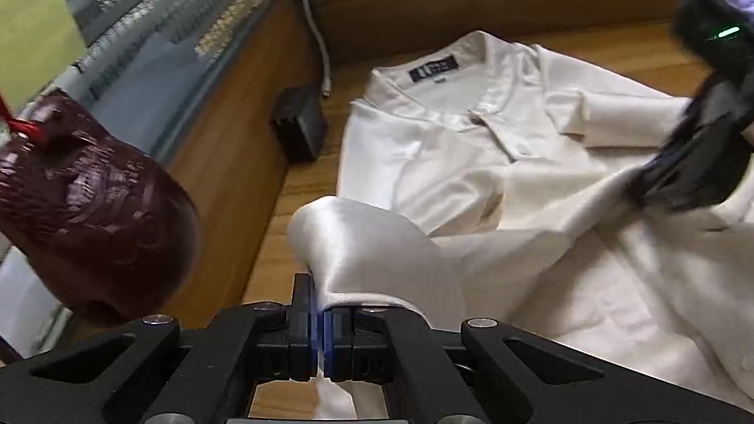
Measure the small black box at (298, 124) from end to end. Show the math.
Real size ≈ 7.8 cm
Endpoints: (292, 86), (305, 164)
Size in the image = √((305 − 292)² + (164 − 86)²) = 79 px
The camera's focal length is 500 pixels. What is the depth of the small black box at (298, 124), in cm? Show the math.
Distance from the camera = focal length × real size / size in the image = 500 × 7.8 / 79 = 49.4 cm
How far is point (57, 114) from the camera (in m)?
0.21
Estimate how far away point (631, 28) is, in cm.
49.5
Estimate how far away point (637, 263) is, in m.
0.27
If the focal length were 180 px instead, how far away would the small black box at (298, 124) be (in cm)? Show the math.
Distance from the camera = focal length × real size / size in the image = 180 × 7.8 / 79 = 17.8 cm
